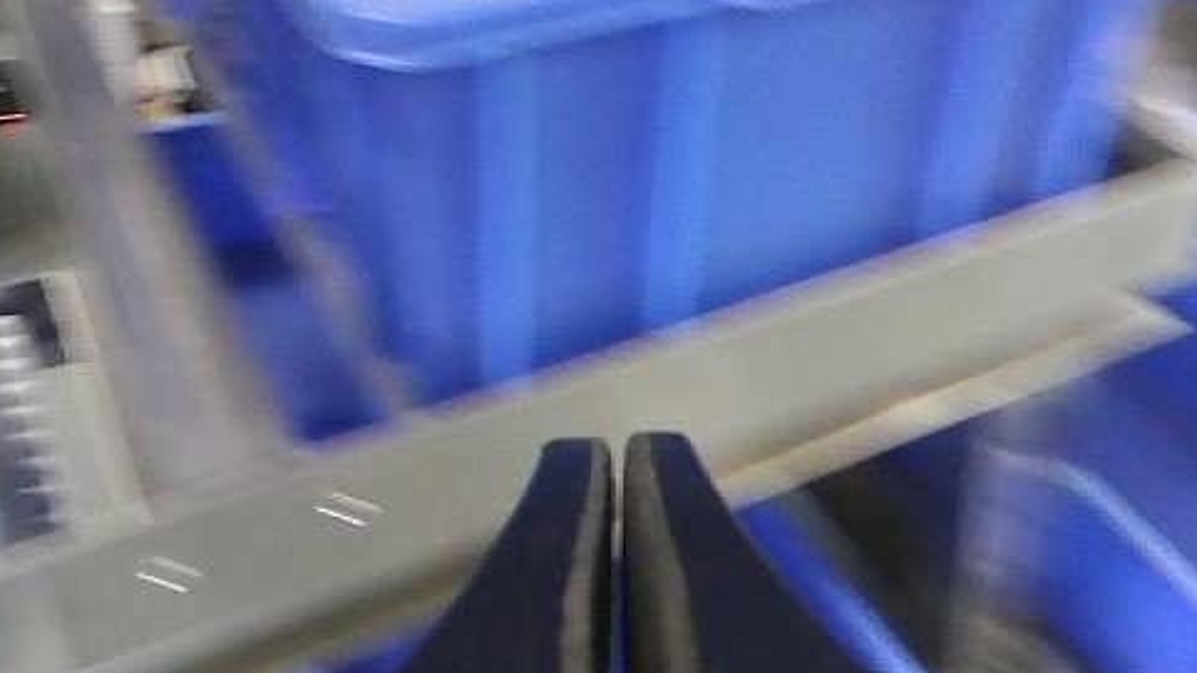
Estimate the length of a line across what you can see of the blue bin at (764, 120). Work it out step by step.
Real size ≈ 39.0 cm
Opposite edges: (256, 115), (1110, 124)
Size in the image = √((1110 - 256)² + (124 - 115)²) = 854 px
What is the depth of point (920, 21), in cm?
46.4
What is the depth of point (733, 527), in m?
0.096
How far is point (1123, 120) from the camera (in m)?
0.626
